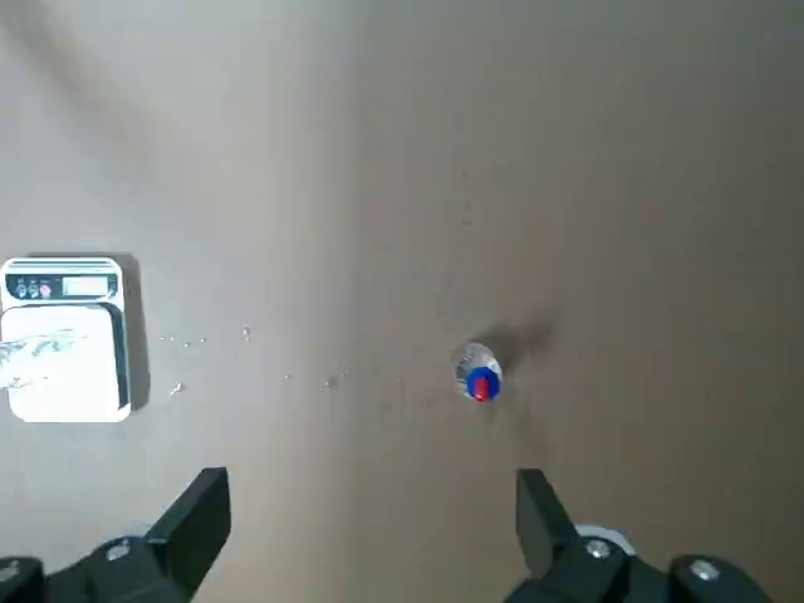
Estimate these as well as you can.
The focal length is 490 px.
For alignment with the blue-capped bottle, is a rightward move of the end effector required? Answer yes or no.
yes
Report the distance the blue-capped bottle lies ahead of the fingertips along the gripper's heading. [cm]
35.1 cm
